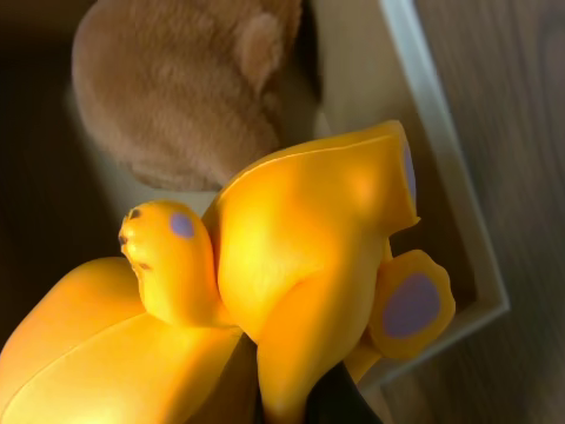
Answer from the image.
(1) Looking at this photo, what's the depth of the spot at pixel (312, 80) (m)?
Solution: I'd say 0.226 meters.
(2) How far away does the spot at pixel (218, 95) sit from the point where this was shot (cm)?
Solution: That's 14.3 centimeters.
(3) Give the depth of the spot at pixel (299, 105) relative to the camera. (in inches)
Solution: Looks like 8.9 inches.
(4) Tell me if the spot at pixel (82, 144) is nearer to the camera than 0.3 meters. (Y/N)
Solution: Y.
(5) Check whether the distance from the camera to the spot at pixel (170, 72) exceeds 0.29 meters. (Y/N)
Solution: N.
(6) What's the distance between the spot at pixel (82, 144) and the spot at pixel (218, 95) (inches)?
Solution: I'd say 3.9 inches.
